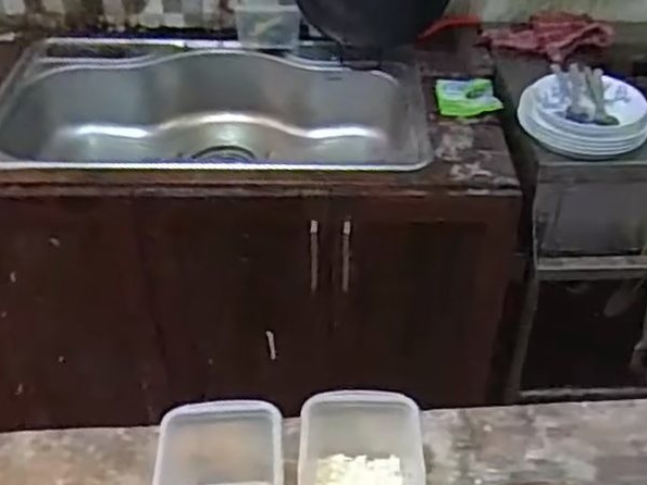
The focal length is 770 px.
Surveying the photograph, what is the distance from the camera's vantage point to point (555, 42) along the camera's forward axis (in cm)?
156.5

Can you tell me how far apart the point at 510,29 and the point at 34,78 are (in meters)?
0.99

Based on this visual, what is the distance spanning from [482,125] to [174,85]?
0.71m

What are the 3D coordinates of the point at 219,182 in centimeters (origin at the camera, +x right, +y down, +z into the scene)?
(-17.8, -10.3, 133.7)

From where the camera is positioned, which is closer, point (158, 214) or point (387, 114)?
point (158, 214)

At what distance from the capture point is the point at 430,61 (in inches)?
62.22

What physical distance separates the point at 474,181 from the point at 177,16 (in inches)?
32.89

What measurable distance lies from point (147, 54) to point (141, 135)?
177 mm

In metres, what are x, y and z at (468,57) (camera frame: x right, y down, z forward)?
(0.292, -0.375, 1.553)

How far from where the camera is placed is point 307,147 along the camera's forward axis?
1.77 metres

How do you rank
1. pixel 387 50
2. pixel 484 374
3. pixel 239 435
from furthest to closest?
1. pixel 387 50
2. pixel 484 374
3. pixel 239 435

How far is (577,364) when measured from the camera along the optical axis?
1593 mm

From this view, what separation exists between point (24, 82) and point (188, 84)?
341mm

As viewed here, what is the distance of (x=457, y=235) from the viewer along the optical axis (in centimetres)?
132.7

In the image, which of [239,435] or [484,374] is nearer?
[239,435]

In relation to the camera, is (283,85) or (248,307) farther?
(283,85)

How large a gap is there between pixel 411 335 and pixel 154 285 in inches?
19.50

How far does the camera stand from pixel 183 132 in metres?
1.73

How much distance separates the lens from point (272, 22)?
5.529ft

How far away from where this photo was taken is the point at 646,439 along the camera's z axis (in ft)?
2.51

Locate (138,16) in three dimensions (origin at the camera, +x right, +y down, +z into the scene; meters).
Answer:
(-0.401, -0.491, 1.704)

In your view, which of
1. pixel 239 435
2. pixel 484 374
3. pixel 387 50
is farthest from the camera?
pixel 387 50

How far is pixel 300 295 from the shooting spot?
1414 mm
